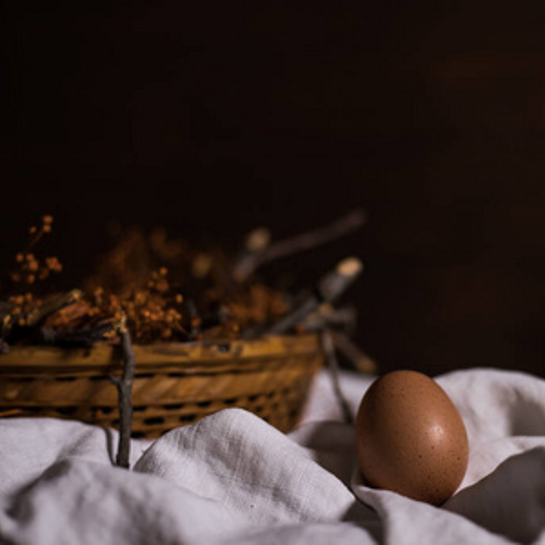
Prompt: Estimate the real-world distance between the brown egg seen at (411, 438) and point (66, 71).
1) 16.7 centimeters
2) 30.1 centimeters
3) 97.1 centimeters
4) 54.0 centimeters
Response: 4) 54.0 centimeters

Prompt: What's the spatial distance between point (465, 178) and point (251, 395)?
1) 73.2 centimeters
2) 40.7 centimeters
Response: 2) 40.7 centimeters

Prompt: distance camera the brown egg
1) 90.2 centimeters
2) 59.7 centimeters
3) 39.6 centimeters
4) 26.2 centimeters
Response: 3) 39.6 centimeters

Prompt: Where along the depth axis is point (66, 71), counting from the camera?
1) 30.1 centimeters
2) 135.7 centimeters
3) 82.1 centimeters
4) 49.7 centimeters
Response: 3) 82.1 centimeters

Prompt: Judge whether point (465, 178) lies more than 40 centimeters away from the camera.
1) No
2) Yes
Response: 2) Yes

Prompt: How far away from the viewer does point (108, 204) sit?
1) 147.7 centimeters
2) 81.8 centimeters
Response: 2) 81.8 centimeters

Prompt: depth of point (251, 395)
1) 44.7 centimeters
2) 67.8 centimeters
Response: 1) 44.7 centimeters

